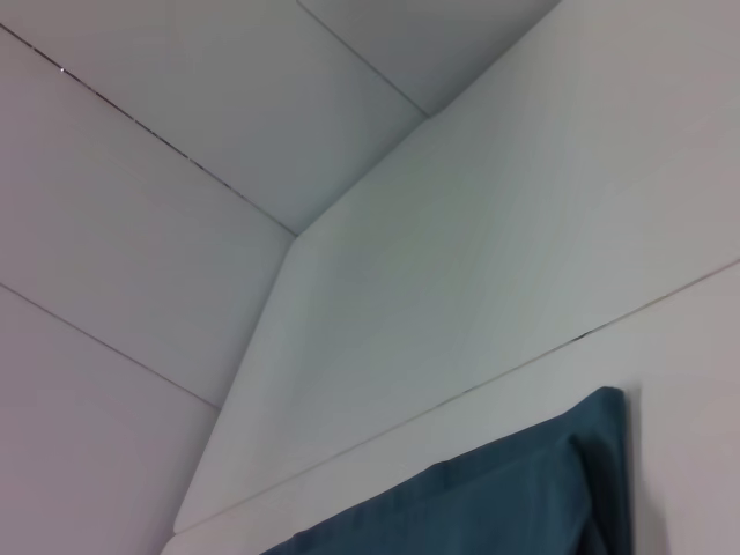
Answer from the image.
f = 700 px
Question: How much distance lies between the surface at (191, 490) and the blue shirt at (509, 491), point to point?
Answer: From the surface at (191, 490) to the blue shirt at (509, 491) it is 65.9 cm.

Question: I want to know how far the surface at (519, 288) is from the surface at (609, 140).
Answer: Going straight from the surface at (519, 288) to the surface at (609, 140) covers 15.0 cm.

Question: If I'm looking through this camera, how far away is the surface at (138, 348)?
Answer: In camera coordinates, the surface at (138, 348) has a depth of 104.8 cm.

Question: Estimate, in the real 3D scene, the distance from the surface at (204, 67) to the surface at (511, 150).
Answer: A straight line from the surface at (204, 67) to the surface at (511, 150) would be 54.4 cm long.

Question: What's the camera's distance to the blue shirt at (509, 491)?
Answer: In camera coordinates, the blue shirt at (509, 491) has a depth of 45.2 cm.

